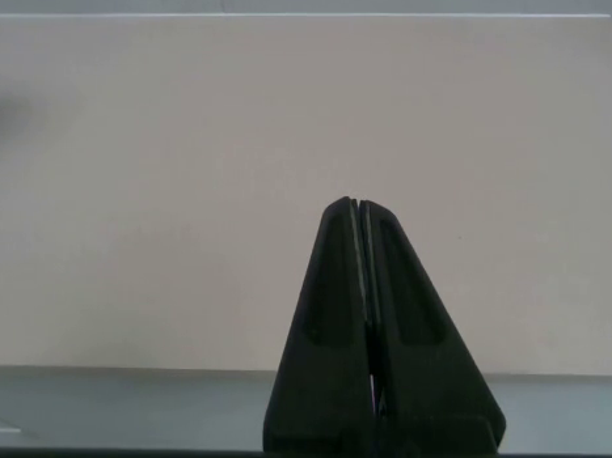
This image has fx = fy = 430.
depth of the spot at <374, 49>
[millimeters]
It's roughly 624 millimetres from the lens.
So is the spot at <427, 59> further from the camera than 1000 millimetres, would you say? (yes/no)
no
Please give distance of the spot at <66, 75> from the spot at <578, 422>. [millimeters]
I'd say 722 millimetres.
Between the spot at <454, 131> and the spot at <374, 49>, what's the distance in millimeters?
The distance is about 211 millimetres.
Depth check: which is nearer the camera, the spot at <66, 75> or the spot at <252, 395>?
The spot at <252, 395> is in front.
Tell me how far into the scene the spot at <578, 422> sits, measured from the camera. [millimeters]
Close to 350 millimetres.
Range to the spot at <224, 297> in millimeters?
Depth: 371 millimetres.
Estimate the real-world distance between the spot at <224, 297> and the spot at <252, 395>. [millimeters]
Close to 86 millimetres.
